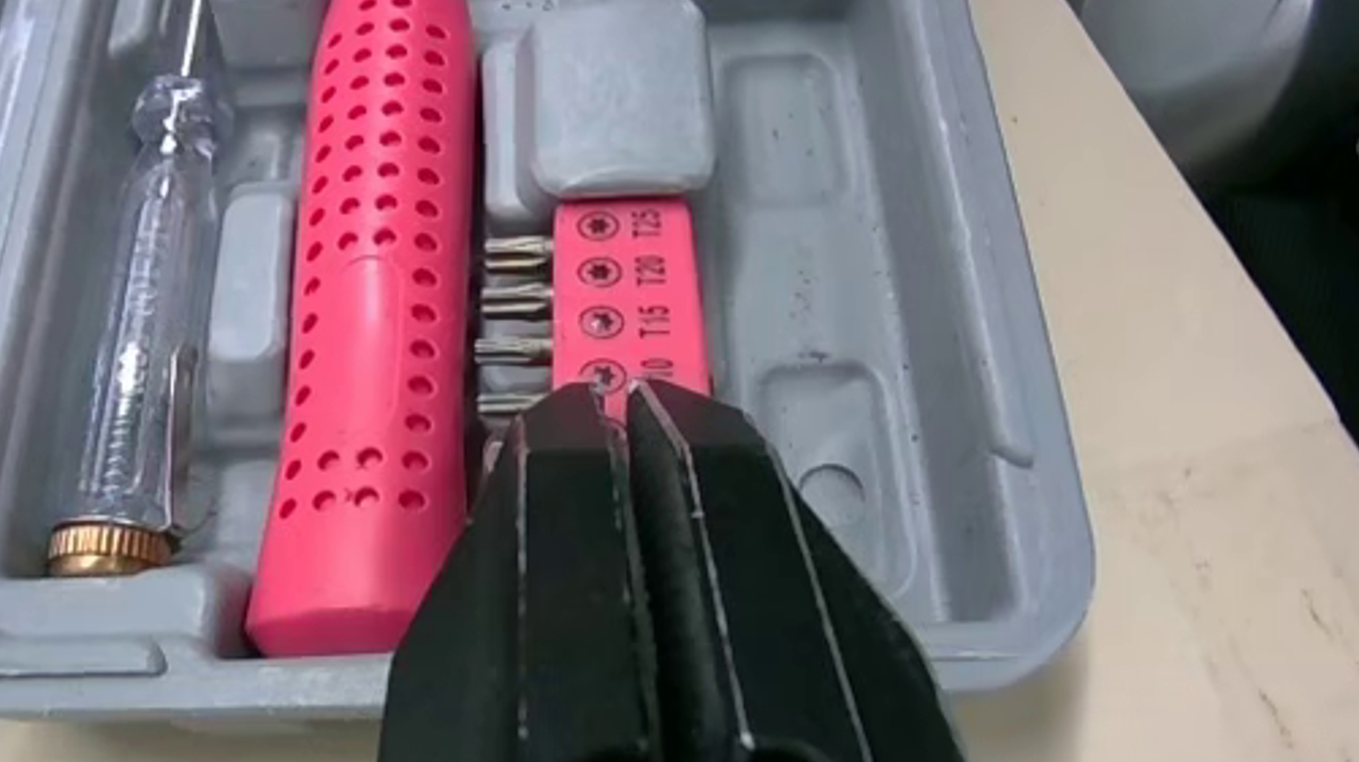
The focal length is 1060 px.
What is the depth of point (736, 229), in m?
0.137
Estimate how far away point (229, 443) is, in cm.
13.2
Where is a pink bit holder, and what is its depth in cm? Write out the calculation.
Location: (630, 296)
Edge pixels: (554, 309), (701, 309)
Size in pixels = 701 − 554 = 147 px
Real size ≈ 1.7 cm
Depth = focal length × real size ÷ size in pixels = 1060 × 1.7 ÷ 147 = 12.3 cm
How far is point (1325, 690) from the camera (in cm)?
11.8
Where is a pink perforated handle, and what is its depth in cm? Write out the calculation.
Location: (375, 286)
Edge pixels: (293, 284), (468, 305)
Size in pixels = √((468 − 293)² + (305 − 284)²) = 176 px
Real size ≈ 2.1 cm
Depth = focal length × real size ÷ size in pixels = 1060 × 2.1 ÷ 176 = 12.6 cm
